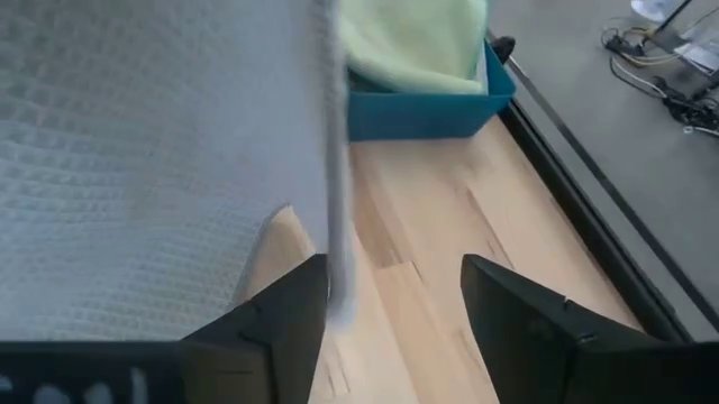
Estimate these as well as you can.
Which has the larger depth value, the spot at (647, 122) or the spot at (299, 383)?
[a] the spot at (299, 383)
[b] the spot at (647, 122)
[b]
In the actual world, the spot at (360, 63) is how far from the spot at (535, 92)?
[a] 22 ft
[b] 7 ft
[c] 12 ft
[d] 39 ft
[b]
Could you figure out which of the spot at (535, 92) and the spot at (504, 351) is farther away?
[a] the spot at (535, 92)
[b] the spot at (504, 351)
[a]
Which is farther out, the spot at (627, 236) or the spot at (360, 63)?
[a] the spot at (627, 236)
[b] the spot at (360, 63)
[a]
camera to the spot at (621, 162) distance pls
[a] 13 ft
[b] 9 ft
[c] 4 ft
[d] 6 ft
[d]
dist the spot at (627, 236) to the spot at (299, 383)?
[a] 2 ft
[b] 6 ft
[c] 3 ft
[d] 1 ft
[b]
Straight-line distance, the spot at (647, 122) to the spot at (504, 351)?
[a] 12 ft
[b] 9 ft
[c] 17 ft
[b]
